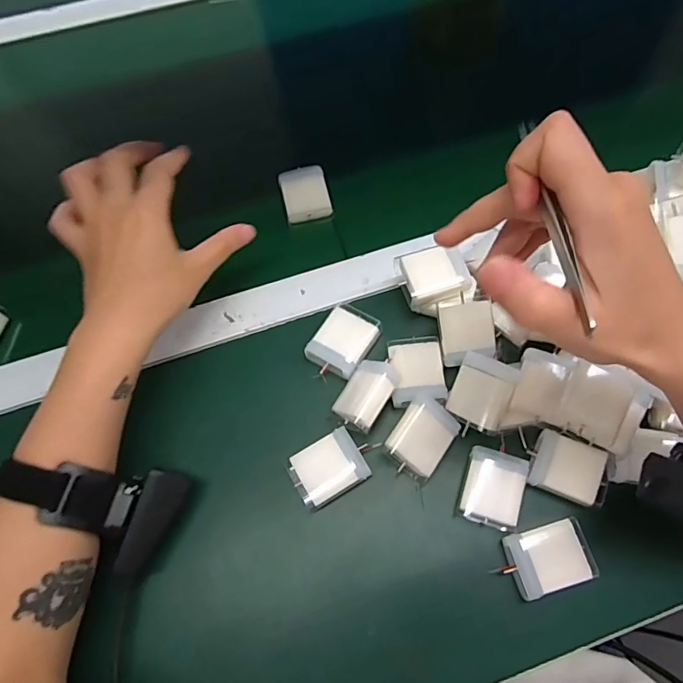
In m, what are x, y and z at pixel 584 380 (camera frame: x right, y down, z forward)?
(0.165, 0.027, 0.314)

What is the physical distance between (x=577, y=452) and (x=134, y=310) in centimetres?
32.0

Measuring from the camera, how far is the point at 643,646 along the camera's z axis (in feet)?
1.755

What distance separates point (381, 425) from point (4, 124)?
4.731 ft

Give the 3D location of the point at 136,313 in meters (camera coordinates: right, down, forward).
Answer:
(-0.133, -0.017, 0.333)

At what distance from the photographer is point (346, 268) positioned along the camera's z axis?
16.88 inches

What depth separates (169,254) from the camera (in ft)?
1.146

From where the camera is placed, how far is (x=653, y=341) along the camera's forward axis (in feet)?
0.696

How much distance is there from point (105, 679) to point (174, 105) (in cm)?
128.2

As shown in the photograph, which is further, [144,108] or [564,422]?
[144,108]

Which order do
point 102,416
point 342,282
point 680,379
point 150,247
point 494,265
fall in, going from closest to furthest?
1. point 494,265
2. point 680,379
3. point 102,416
4. point 150,247
5. point 342,282

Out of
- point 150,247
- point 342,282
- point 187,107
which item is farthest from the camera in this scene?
point 187,107

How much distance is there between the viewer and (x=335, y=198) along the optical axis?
1.523 metres

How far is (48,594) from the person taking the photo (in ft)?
0.890

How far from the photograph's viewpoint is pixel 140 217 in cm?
33.5

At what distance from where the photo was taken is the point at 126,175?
35.7cm

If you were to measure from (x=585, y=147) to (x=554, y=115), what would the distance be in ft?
0.060

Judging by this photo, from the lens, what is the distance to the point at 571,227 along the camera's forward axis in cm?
20.1

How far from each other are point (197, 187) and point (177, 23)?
14.57 inches

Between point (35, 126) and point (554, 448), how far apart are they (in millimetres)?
1493

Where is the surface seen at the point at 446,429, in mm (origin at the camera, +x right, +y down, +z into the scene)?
(78, 65, 344)

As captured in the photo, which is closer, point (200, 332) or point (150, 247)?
point (150, 247)

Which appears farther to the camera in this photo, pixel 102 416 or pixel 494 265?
pixel 102 416
